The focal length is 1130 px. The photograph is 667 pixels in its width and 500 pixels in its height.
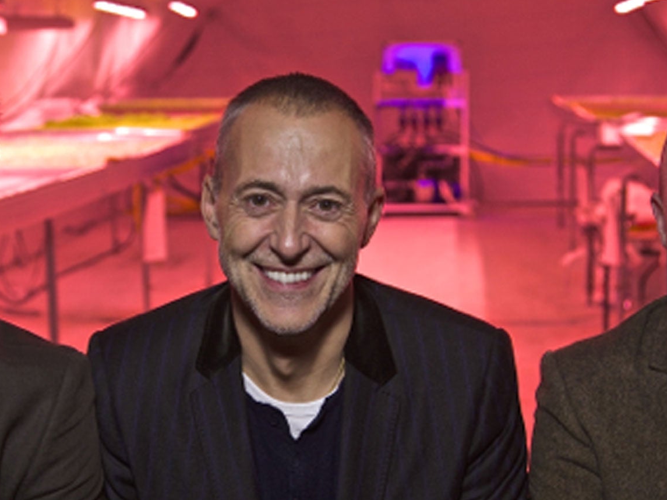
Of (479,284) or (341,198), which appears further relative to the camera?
(479,284)

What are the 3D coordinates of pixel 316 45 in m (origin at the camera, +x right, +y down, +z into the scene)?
(-0.22, -2.61, 14.51)

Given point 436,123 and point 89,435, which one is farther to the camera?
point 436,123

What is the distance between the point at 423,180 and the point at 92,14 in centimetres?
472

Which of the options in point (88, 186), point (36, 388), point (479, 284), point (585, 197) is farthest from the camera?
point (585, 197)

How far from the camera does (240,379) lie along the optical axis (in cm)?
199

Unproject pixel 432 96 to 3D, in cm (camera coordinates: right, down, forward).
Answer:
(116, -179, 1337)

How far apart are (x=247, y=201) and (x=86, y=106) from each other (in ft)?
32.6

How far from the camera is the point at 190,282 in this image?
366 inches

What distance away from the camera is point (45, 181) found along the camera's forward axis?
5177 millimetres

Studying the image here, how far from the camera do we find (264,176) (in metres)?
1.95

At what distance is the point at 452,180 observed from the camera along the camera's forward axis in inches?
534

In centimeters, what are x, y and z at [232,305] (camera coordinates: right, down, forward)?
(-19, 10, 208)

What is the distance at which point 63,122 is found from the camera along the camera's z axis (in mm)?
9647

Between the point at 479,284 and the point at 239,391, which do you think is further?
the point at 479,284

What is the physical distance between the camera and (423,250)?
35.1 ft

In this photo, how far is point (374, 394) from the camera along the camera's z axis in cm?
197

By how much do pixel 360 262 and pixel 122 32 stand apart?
370 cm

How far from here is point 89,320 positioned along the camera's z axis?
7.87 metres

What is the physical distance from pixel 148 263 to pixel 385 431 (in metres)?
5.90

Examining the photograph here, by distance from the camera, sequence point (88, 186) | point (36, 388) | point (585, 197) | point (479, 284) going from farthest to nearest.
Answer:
point (585, 197) > point (479, 284) > point (88, 186) > point (36, 388)

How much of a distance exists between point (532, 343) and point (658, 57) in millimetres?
8073

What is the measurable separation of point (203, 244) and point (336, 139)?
9.38m
